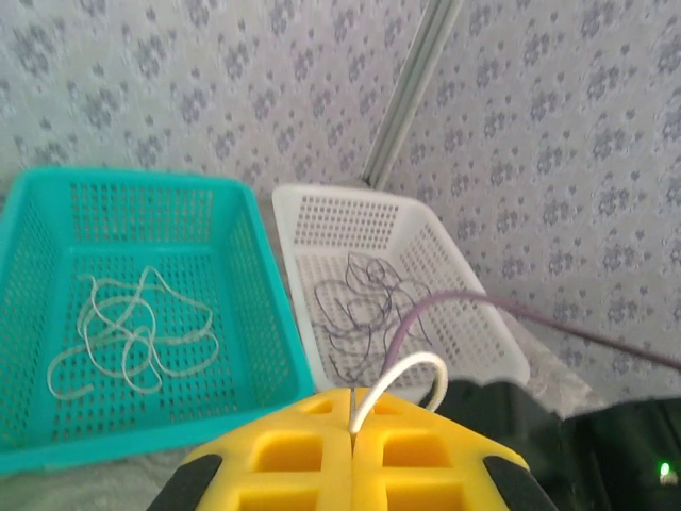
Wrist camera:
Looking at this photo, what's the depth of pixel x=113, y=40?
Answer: Approximately 46 cm.
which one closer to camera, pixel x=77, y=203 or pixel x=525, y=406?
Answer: Pixel x=525, y=406.
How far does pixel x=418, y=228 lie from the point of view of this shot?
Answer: Approximately 68 cm.
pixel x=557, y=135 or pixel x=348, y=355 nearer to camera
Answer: Pixel x=348, y=355.
